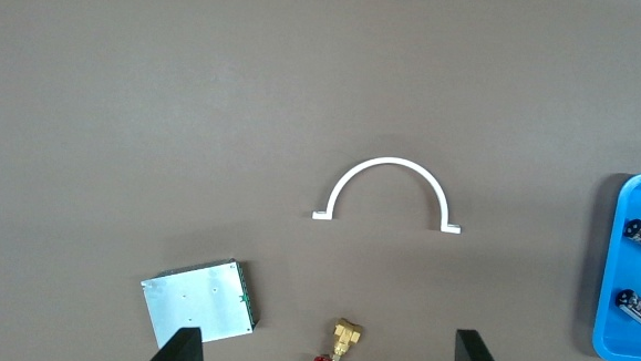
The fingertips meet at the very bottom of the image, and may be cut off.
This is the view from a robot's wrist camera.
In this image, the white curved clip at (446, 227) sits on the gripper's right.
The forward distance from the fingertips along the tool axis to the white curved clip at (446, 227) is 0.407 m.
